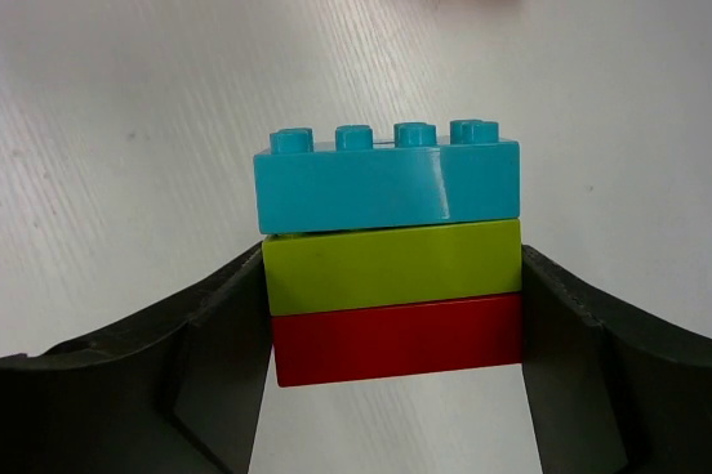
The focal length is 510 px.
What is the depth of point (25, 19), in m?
0.24
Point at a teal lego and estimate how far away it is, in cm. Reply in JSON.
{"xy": [419, 178], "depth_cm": 12.0}
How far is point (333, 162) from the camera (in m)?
0.12
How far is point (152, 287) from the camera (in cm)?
24.7
